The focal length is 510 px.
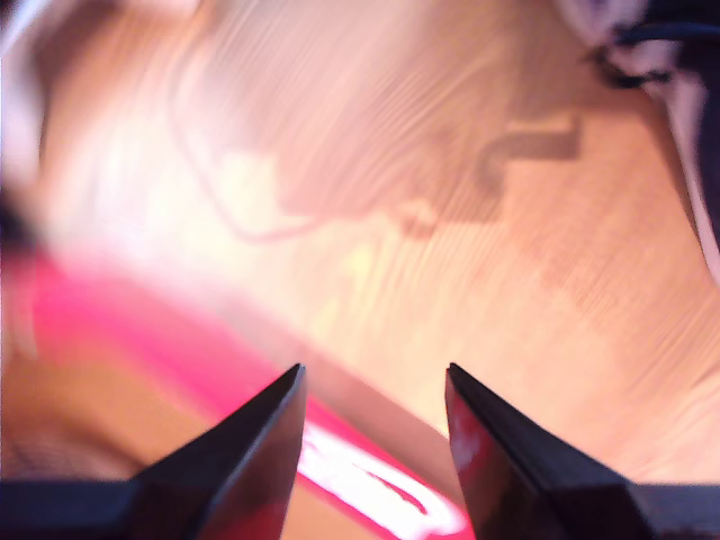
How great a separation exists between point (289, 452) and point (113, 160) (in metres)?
0.257

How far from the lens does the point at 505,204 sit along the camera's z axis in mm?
275

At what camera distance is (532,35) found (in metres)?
0.269

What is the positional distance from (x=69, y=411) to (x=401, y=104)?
264mm

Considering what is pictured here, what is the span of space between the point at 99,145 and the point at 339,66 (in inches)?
5.91

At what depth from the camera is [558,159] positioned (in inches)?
10.63

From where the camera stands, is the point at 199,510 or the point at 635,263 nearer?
the point at 199,510

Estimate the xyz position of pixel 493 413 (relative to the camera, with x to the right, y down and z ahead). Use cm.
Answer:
(2.5, 2.8, 10.2)

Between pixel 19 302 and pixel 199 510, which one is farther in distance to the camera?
pixel 19 302

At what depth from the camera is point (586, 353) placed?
0.272 metres

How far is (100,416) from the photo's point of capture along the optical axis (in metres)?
0.308

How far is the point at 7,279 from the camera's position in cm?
31.6

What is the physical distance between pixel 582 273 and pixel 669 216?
2.03 inches

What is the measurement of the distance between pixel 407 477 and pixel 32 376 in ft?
0.717

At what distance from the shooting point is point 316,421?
269mm

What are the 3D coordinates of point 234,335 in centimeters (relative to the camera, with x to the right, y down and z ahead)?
(-7.7, 3.9, 29.9)

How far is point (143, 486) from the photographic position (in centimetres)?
5.7

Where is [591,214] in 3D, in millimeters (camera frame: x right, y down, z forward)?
(117, -29, 269)

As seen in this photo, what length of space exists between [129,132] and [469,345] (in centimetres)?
23.2

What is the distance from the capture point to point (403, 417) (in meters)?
0.287

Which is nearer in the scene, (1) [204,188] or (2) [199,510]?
(2) [199,510]
